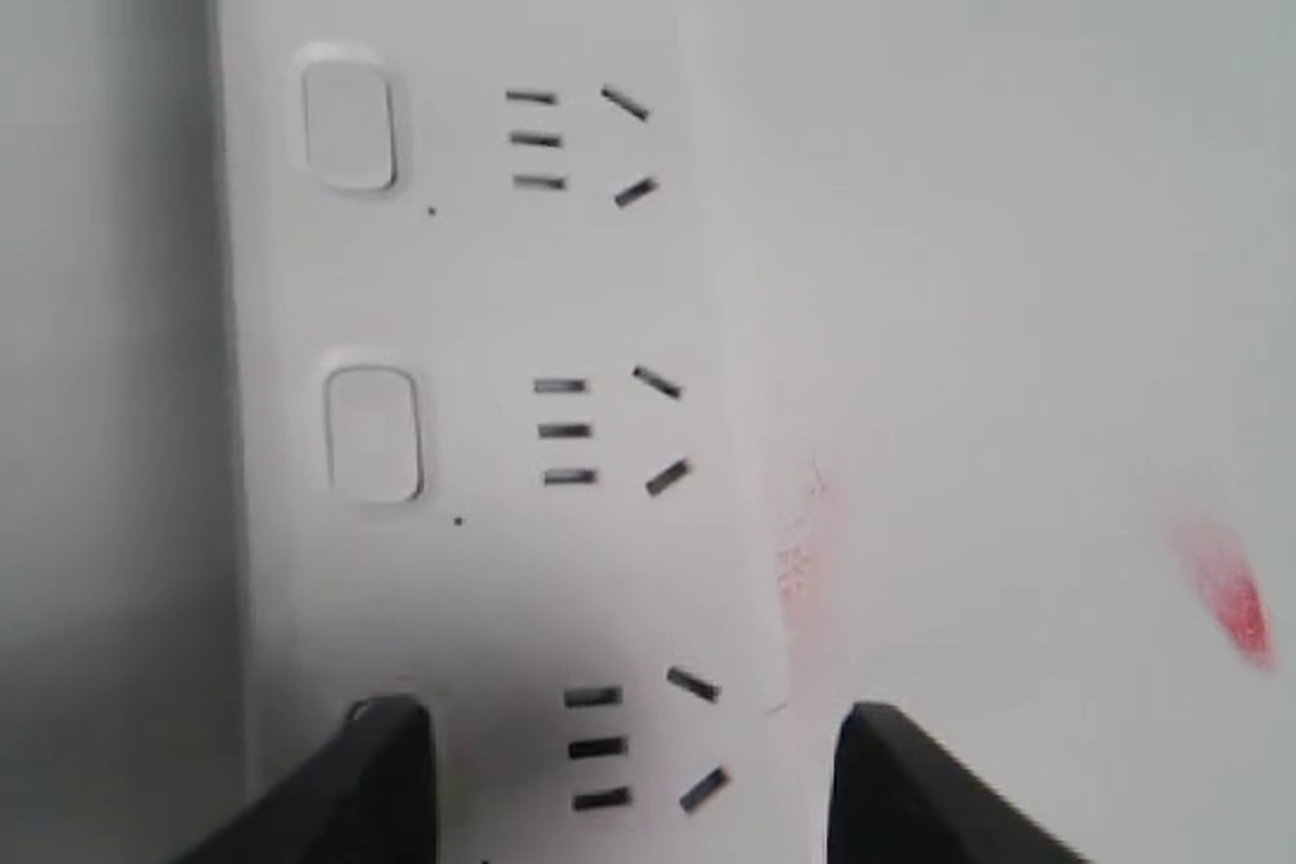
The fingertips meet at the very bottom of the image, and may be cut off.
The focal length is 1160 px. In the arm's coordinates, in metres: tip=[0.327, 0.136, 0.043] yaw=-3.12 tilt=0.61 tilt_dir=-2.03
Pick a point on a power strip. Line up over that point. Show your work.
Power strip: at (505, 531)
Spot straight below the gripper: (557, 823)
Offset right in the image ~ -0.007 m
Offset up in the image ~ 0.037 m
Image right, in the arm's axes = (cos(yaw), sin(yaw)) = (cos(-3.12), sin(-3.12)) = (-1.000, -0.022)
Image up, in the arm's axes = (-sin(yaw), cos(yaw)) = (0.022, -1.000)
Move = offset right * image right + offset up * image up = -0.007 * (-1.000, -0.022) + 0.037 * (0.022, -1.000) = (0.008, -0.037) m
New position = tip + move = (0.327, 0.136) + (0.008, -0.037) = (0.335, 0.099) m
Length of the move = sqrt(0.008**2 + (-0.037)**2) = 0.038 m
Lined up before moving (within 0.02 m)? 0.038 >= 0.02, so no
